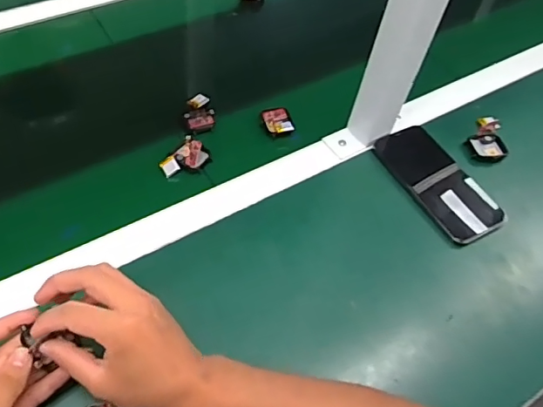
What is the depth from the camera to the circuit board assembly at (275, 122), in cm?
64.9
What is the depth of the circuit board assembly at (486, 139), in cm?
64.9
